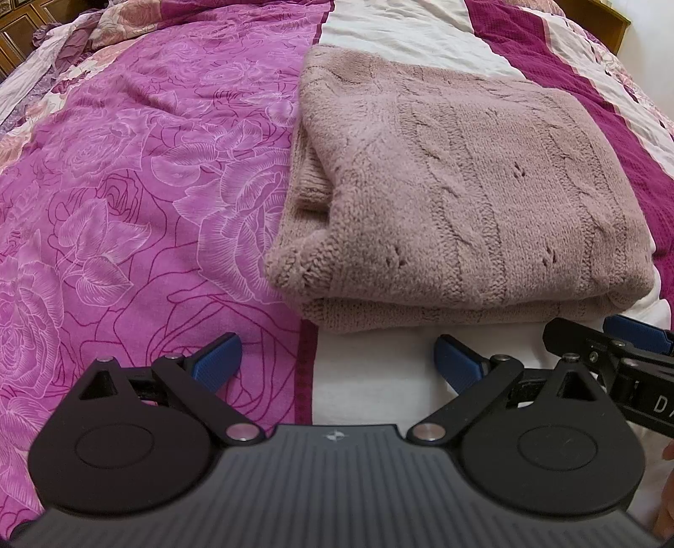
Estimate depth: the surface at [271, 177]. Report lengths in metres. I'd say 0.194 metres.
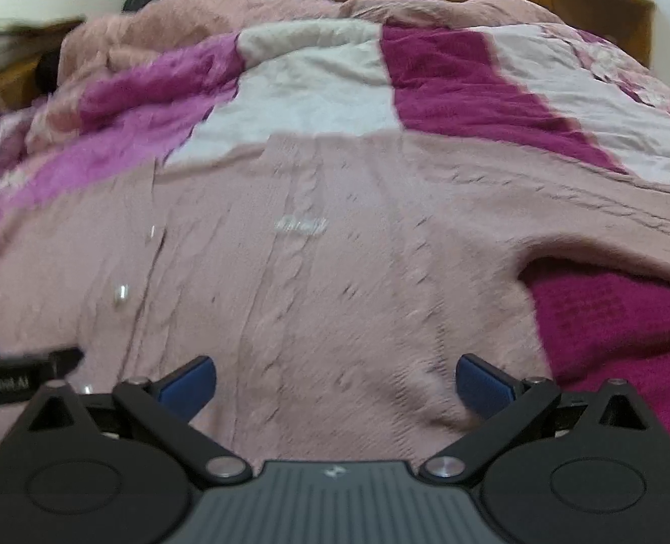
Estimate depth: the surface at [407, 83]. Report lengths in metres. I'd say 0.522 metres.
